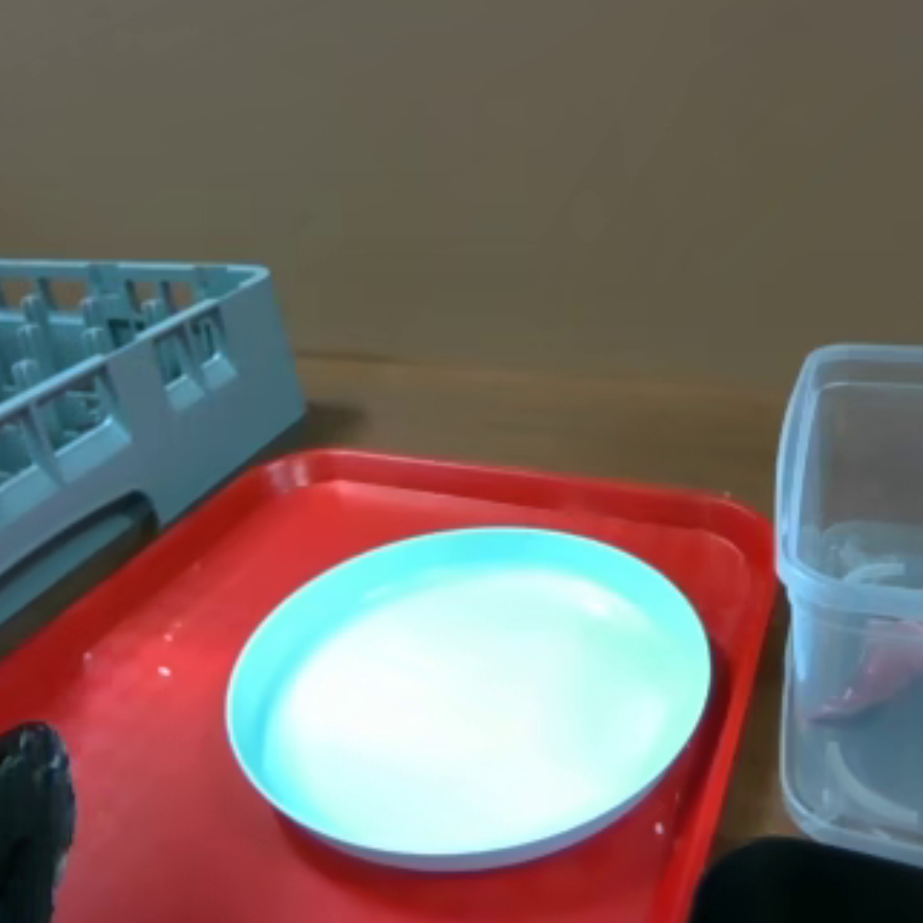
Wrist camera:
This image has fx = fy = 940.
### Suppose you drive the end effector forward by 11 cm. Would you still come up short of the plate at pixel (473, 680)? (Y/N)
Y

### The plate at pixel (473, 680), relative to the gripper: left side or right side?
left

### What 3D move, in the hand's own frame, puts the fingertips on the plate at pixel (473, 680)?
left by 2.0 cm, then down by 17.7 cm, then forward by 22.8 cm

